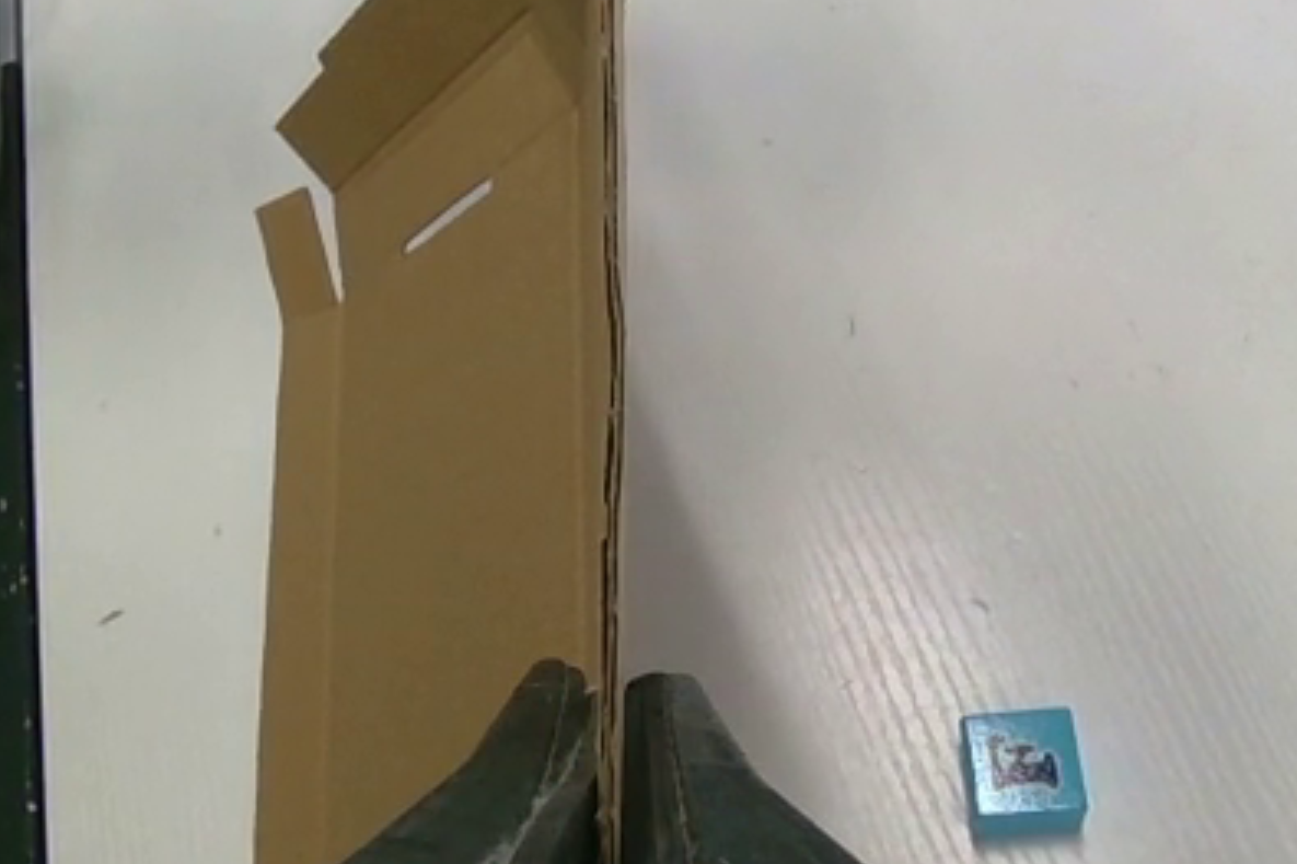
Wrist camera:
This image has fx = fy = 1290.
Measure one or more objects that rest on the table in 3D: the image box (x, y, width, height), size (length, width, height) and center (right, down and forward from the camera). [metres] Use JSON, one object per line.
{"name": "small blue cube", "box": [962, 706, 125, 135], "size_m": [0.030, 0.029, 0.018], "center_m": [0.100, 0.091, 0.337]}

